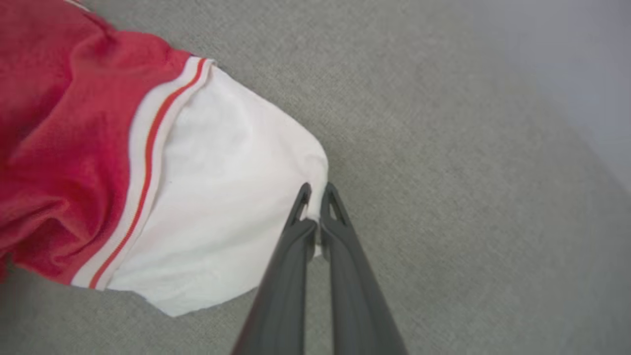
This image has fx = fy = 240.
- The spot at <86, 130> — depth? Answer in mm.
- Along the camera's viewing axis, the spot at <86, 130> is 121 millimeters out.
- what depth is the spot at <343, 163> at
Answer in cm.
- Along the camera's viewing axis, the spot at <343, 163> is 16.2 centimeters out.
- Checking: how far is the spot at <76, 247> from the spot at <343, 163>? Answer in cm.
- Straight-line distance, the spot at <76, 247> to the spot at <343, 163>: 16.3 centimeters.
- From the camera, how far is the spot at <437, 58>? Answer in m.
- From where the picture was taken, the spot at <437, 58> is about 0.183 meters away.
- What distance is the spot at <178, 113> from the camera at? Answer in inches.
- The spot at <178, 113> is at a depth of 5.5 inches.
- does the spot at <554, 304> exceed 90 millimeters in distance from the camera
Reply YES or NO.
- YES
